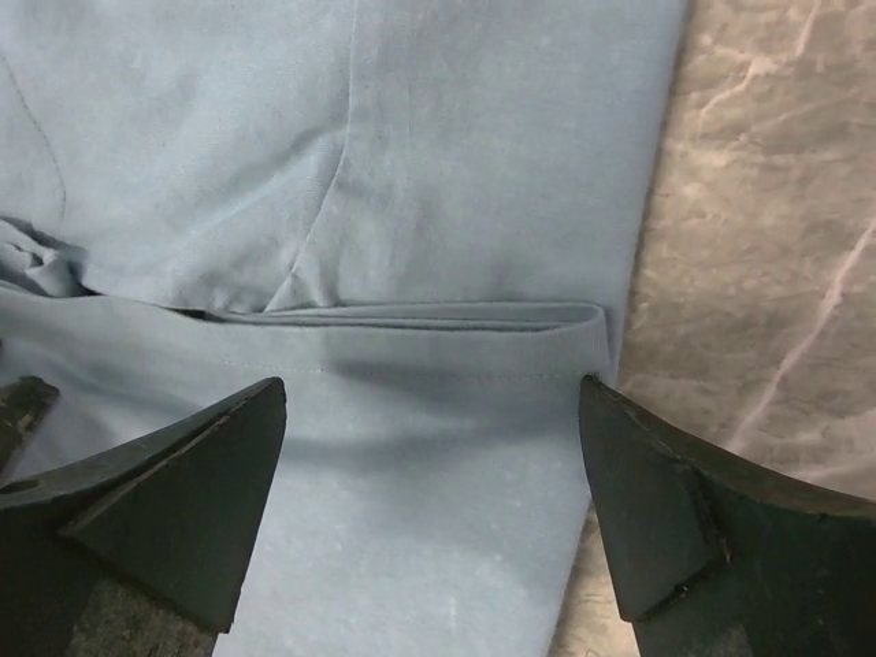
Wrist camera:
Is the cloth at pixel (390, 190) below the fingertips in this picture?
Nope.
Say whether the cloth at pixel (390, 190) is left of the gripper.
Yep.
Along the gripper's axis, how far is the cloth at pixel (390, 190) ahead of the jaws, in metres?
0.044 m.
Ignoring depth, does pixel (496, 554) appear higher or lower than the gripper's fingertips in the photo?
Lower.
